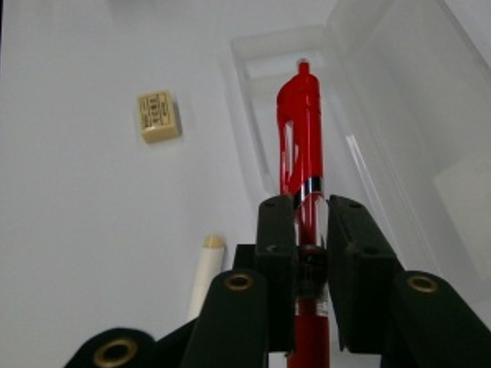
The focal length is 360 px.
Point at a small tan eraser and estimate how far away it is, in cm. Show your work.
Location: (155, 104)
Edges: (140, 120), (174, 113)
Size in pixels = sqrt((174 - 140)**2 + (120 - 113)**2) = 35 px
Real size ~ 2.2 cm
Distance = focal length * real size / size in pixels = 360 * 2.2 / 35 = 22.6 cm
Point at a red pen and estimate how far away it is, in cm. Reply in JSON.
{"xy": [299, 114], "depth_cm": 10.5}
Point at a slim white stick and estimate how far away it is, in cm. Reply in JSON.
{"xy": [208, 261], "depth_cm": 19.3}
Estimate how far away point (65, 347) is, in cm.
18.5
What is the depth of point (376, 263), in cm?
6.9
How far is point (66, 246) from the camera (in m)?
0.209
